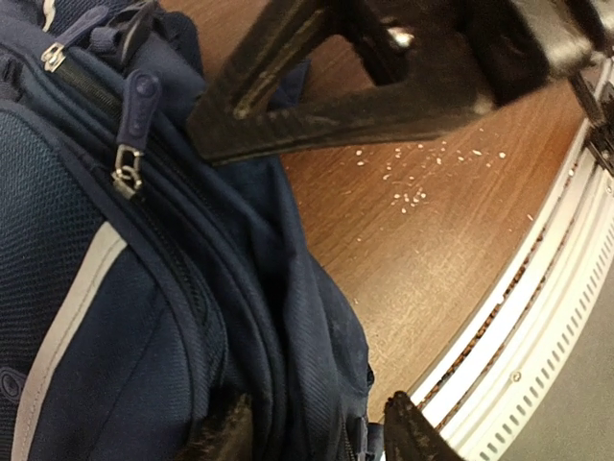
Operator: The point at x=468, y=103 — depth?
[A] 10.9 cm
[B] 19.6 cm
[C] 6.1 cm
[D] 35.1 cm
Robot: C
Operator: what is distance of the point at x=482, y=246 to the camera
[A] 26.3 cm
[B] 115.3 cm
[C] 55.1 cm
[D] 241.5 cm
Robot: A
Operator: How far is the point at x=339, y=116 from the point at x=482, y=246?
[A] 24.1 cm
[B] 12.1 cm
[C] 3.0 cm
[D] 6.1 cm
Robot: A
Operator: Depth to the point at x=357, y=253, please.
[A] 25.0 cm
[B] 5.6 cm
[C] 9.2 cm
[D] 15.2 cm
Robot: A
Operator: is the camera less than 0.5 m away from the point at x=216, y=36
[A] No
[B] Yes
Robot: B
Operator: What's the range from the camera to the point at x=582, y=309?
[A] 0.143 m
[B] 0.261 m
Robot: B
